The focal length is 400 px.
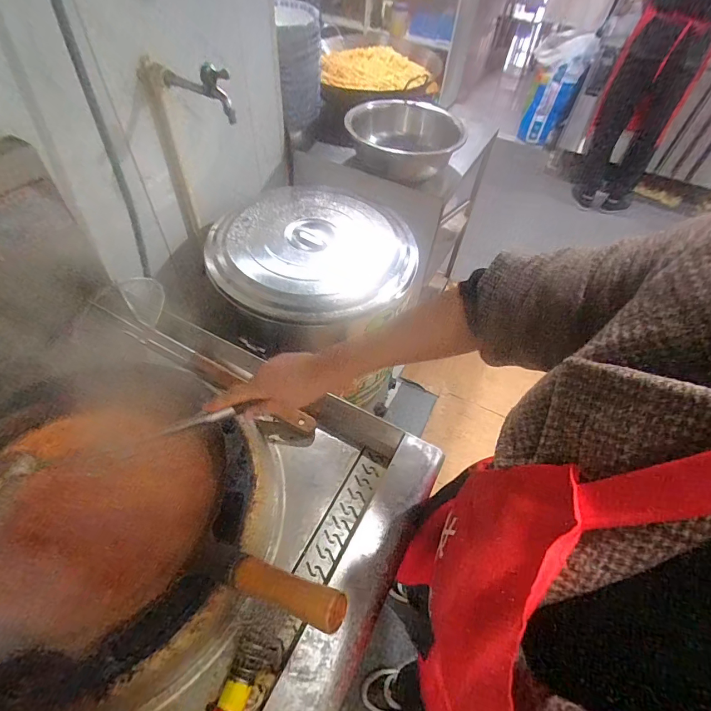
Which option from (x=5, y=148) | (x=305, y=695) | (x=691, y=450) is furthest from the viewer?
(x=5, y=148)

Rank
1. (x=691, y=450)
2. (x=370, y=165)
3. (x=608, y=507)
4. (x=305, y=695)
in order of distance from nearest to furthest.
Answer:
(x=691, y=450), (x=608, y=507), (x=305, y=695), (x=370, y=165)

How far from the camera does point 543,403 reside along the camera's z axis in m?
0.268

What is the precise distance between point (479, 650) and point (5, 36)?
96.3 cm

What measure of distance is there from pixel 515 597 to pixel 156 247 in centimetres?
108.5

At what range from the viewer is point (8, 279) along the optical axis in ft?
2.098

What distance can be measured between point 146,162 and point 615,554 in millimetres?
1070

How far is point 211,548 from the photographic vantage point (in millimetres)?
541

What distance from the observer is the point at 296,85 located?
48.22 inches

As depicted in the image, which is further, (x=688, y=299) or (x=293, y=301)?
(x=293, y=301)

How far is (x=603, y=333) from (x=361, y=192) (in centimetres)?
129.9

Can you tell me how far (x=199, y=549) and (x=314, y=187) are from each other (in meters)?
0.996

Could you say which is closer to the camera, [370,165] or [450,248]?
[370,165]

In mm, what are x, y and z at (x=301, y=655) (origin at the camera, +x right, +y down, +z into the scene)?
(-68, 379, 506)

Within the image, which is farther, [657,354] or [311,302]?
[311,302]

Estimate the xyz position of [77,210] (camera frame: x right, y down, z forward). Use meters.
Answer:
(-0.545, -0.284, 0.785)

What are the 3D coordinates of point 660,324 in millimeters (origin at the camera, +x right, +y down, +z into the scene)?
(157, -16, 206)

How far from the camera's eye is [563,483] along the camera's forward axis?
0.778 ft

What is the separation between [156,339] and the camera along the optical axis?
0.752 meters

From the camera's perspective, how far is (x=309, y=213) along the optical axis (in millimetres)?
1082

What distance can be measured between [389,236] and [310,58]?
0.598 metres

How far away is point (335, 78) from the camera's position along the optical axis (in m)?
1.473

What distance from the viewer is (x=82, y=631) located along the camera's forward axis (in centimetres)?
46.6
